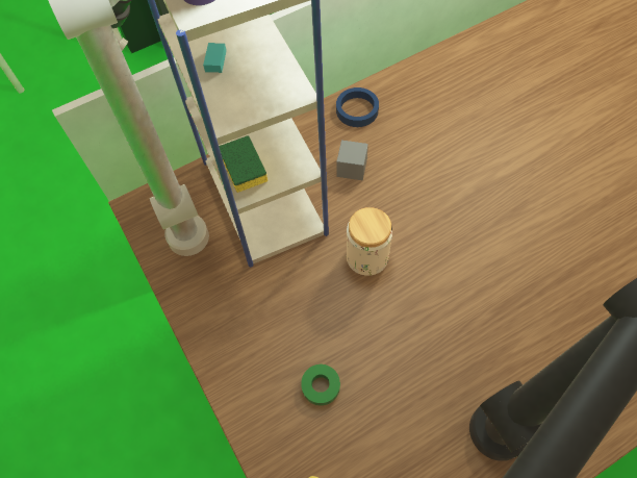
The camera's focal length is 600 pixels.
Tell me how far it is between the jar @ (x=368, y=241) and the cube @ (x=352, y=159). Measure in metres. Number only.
0.24
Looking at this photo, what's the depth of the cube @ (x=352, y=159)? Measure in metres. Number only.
1.24
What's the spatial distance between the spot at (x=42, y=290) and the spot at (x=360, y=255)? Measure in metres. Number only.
1.38
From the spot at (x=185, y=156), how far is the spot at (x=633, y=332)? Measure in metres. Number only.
1.18
